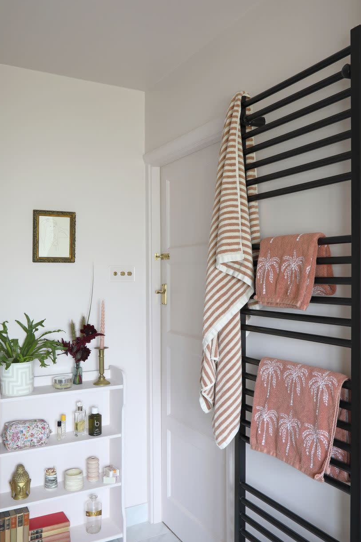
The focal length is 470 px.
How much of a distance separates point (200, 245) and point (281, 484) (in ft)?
3.74

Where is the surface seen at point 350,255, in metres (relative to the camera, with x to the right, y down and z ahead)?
(0.53, -0.05, 1.47)

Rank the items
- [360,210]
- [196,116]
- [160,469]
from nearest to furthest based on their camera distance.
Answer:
[360,210] < [196,116] < [160,469]

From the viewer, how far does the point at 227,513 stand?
2078 mm

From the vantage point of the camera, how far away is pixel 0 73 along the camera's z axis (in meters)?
2.45

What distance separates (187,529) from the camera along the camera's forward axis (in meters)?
2.47

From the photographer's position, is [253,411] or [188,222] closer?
[253,411]

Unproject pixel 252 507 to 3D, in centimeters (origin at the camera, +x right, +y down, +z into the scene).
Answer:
(28, 90, 179)

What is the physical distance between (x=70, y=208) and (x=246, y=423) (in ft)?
4.95

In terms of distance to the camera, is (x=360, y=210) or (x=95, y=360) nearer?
(x=360, y=210)

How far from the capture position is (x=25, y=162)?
2.51 metres

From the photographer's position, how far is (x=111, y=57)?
239 cm

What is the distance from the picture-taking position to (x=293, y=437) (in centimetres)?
152

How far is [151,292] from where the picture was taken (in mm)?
2774

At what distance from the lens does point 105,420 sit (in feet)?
8.81

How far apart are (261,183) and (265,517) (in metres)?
1.25

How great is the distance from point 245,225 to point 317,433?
763mm

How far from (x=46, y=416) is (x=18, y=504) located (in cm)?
44

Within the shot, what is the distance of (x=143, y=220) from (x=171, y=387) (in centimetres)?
99

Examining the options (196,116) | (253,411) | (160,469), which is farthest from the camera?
(160,469)

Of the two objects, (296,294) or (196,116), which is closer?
(296,294)

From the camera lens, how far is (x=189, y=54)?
235 cm

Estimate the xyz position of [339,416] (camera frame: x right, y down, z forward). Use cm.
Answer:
(49, 44, 144)
